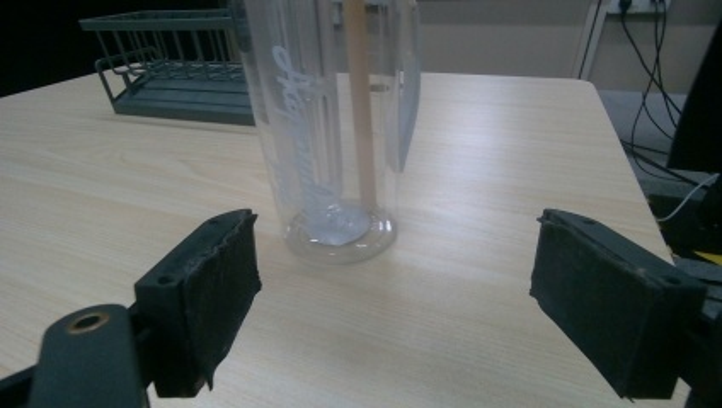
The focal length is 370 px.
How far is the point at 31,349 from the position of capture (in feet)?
0.563

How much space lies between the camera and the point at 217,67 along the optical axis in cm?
45.8

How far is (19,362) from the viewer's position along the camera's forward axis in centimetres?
16.6

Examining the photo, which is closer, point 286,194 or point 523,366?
point 523,366

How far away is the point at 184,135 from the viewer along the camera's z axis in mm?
387

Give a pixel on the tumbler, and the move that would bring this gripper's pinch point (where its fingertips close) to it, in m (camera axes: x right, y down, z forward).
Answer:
[334,126], offset (-0.021, -0.042, 0.060)

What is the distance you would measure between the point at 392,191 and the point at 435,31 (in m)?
1.640

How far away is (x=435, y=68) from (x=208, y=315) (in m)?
1.809

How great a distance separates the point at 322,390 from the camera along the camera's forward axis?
0.149 metres

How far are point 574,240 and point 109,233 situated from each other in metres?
0.271

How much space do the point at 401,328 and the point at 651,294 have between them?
0.395 ft

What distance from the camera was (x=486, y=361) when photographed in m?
0.156

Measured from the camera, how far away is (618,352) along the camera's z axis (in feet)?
0.232

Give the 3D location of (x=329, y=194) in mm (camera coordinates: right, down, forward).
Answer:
(-16, -5, 192)

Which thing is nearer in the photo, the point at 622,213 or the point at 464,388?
the point at 464,388

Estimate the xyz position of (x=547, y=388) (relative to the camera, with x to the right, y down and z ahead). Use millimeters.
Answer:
(74, 73, 144)

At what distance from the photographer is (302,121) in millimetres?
170

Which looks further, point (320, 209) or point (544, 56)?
point (544, 56)
